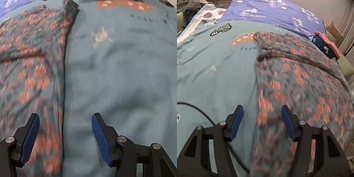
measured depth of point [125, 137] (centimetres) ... 8.3
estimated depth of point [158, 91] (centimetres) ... 12.8
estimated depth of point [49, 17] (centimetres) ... 22.1
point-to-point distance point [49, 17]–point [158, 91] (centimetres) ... 24.1
